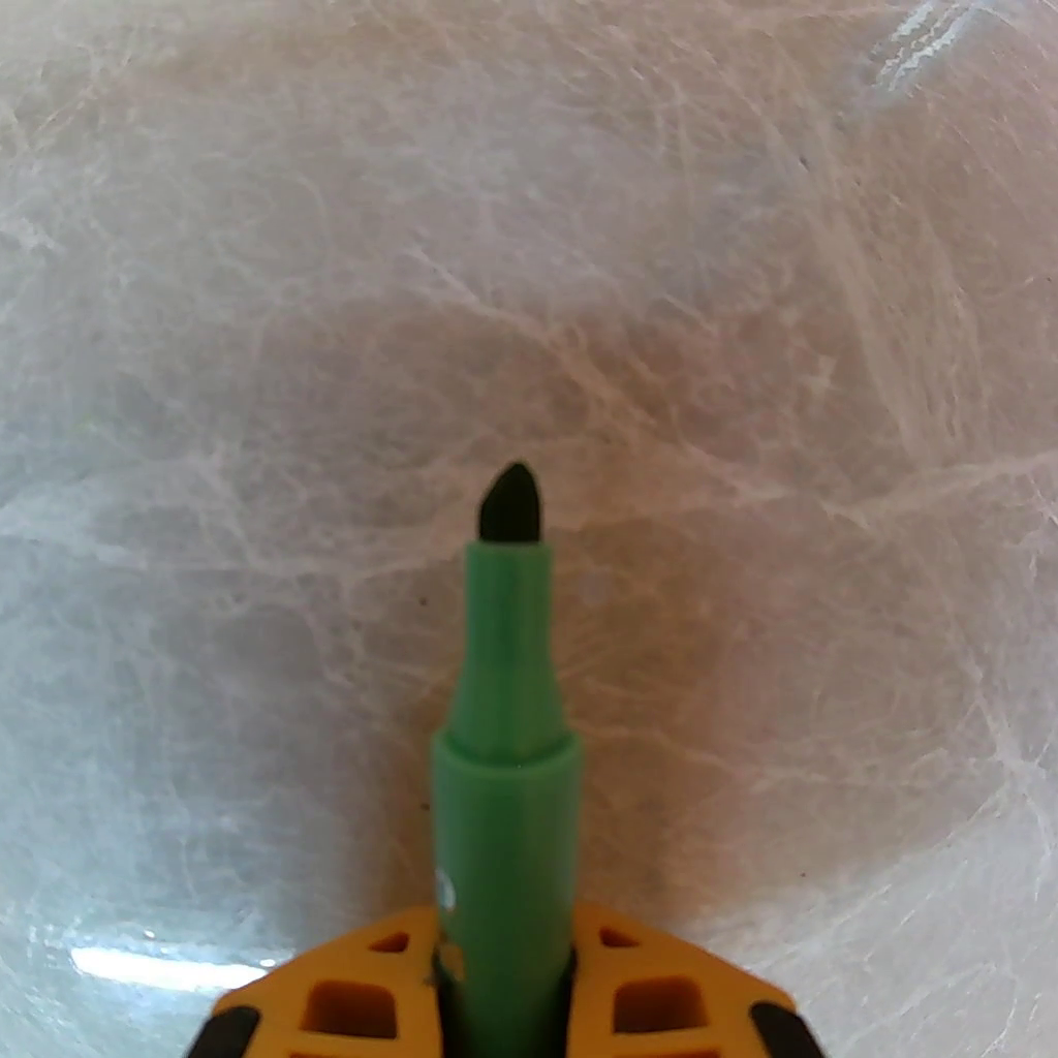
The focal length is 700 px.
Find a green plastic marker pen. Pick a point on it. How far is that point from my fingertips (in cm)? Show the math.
Where the fingertips would meet: pixel (500, 914), depth ≈ 9.0 cm
Green plastic marker pen: pixel (508, 754), depth ≈ 6.4 cm
Ahead = object depth - fingertip depth = 6.4 - 9.0 = -2.6 cm
Right of the fingertips ≈ 0.0 cm
Down from the fingertips ≈ -3.2 cm
Distance = √(ahead² + right² + down²) = √((-2.6)² + 0.0² + (-3.2)²) = 4.1 cm
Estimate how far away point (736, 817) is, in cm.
9.3
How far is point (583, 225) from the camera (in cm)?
8.7
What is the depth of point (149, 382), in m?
0.084
